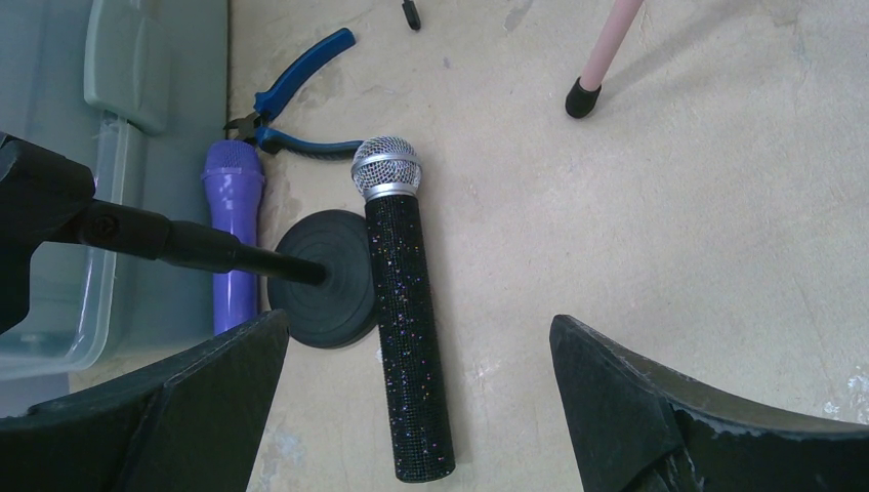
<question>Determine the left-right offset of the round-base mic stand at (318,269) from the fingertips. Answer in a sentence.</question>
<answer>The sideways correction needed to align the end effector with the round-base mic stand at (318,269) is 3.3in to the left.</answer>
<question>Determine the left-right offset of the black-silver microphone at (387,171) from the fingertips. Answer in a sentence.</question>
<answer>The sideways correction needed to align the end effector with the black-silver microphone at (387,171) is 1.1in to the left.</answer>
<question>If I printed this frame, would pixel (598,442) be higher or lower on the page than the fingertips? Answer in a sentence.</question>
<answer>In the frame, pixel (598,442) appears lower than the fingertips.</answer>
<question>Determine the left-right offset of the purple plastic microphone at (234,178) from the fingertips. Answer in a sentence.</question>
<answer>The sideways correction needed to align the end effector with the purple plastic microphone at (234,178) is 6.3in to the left.</answer>
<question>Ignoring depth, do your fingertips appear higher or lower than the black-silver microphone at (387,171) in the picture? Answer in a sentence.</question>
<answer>The fingertips are lower in the picture.</answer>
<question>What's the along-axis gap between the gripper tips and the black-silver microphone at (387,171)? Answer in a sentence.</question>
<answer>Along where the gripper points, the separation between its tips and the black-silver microphone at (387,171) is 6.4in.</answer>
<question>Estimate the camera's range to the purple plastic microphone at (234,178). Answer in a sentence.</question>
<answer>The camera's distance to the purple plastic microphone at (234,178) comes out to 14.1in.</answer>
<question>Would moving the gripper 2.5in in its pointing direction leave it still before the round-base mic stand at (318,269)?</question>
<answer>yes</answer>
